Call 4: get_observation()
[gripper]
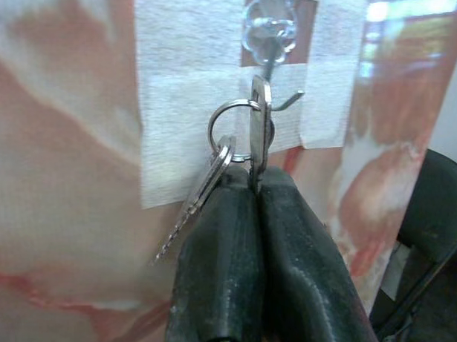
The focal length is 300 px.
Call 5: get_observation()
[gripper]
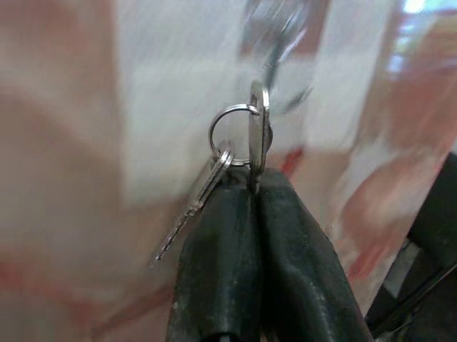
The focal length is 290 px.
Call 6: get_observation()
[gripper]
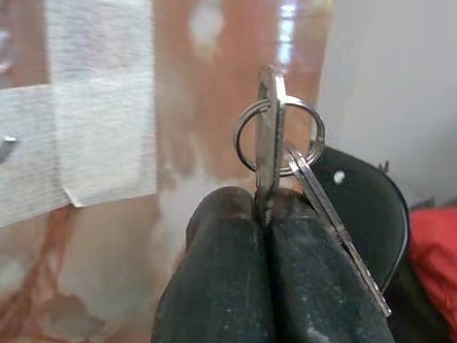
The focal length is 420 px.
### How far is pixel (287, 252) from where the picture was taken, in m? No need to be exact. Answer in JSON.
{"result_m": 0.06}

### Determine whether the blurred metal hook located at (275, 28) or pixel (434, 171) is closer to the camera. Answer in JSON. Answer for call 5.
{"result": "blurred metal hook located at (275, 28)"}

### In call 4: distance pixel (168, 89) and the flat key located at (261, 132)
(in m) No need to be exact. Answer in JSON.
{"result_m": 0.03}

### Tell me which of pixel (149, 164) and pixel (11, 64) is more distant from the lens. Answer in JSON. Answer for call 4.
{"result": "pixel (149, 164)"}

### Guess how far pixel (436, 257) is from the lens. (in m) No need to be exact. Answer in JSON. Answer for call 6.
{"result_m": 0.77}

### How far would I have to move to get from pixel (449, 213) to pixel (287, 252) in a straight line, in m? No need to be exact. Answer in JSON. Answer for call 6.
{"result_m": 0.89}

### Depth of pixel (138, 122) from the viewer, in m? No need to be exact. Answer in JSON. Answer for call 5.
{"result_m": 0.08}

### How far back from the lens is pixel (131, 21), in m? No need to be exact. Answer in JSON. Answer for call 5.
{"result_m": 0.07}

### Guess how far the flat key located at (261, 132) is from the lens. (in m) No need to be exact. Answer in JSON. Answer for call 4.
{"result_m": 0.10}

